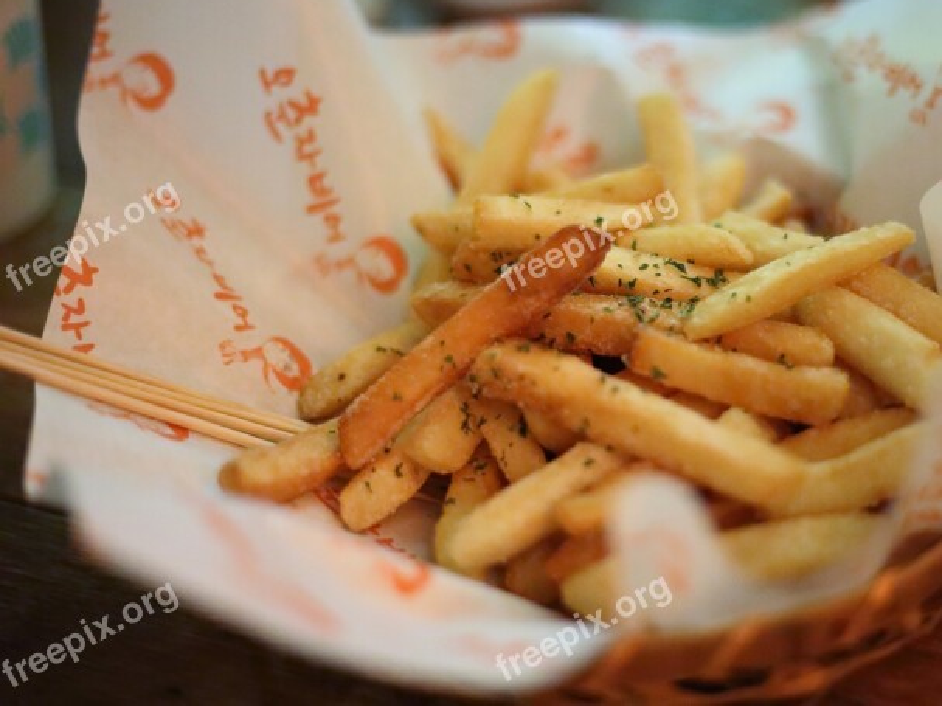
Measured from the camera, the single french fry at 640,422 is 13.4 inches away.
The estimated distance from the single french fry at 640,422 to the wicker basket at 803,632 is 2.4 inches.
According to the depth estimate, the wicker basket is 11.9 inches from the camera.
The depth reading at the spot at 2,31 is 18.1 inches.
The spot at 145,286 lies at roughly 16.1 inches from the camera.
